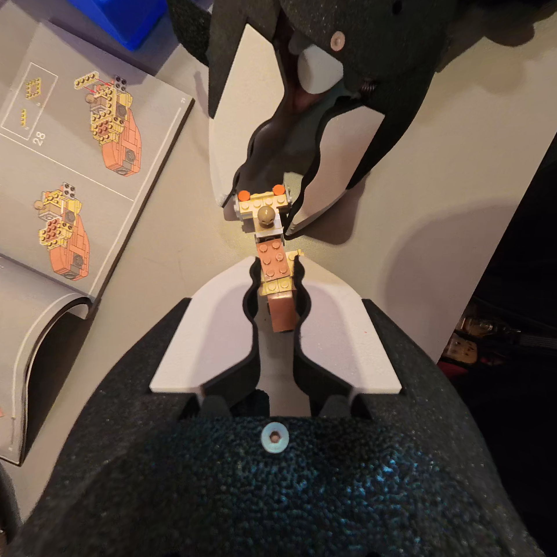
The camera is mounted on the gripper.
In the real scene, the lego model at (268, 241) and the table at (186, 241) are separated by 8.2 centimetres, point to point.
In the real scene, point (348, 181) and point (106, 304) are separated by 20.6 centimetres, point to point.
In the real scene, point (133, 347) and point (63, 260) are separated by 17.1 centimetres, point to point.
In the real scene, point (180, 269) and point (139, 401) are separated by 14.6 centimetres, point to point.
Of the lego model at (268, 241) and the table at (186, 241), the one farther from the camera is the table.
